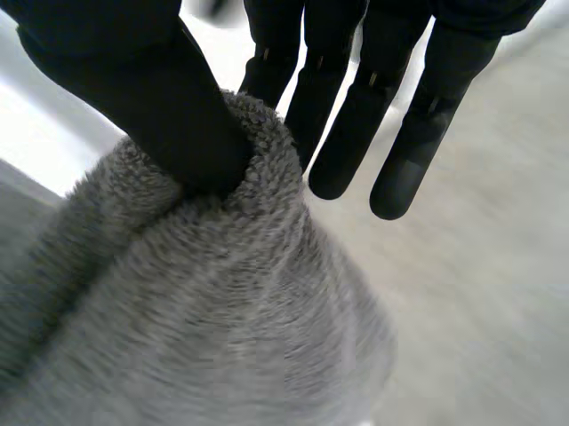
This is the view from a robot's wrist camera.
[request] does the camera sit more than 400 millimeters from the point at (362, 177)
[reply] Yes.
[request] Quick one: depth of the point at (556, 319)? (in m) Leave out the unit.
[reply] 0.54
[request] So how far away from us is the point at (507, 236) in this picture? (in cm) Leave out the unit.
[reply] 63
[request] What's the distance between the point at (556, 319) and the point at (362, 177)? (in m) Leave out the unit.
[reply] 0.46
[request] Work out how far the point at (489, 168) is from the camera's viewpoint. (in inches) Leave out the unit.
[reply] 28
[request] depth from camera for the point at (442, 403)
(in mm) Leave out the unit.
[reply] 560
